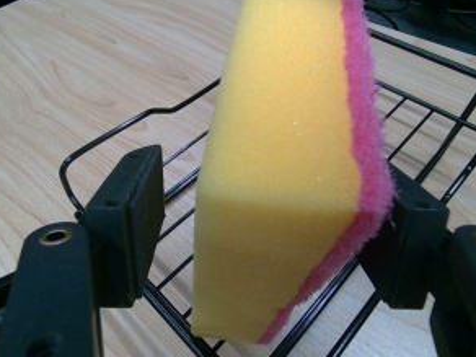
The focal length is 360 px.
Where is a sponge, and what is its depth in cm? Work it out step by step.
Location: (294, 193)
Opposite edges: (205, 156), (387, 167)
Size in pixels = √((387 - 205)² + (167 - 156)²) = 182 px
Actual size ≈ 2.7 cm
Distance from the camera = focal length · actual size / size in pixels = 360 · 2.7 / 182 = 5.3 cm
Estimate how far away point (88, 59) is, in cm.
33.5
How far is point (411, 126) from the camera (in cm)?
25.4
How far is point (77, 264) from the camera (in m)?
0.060
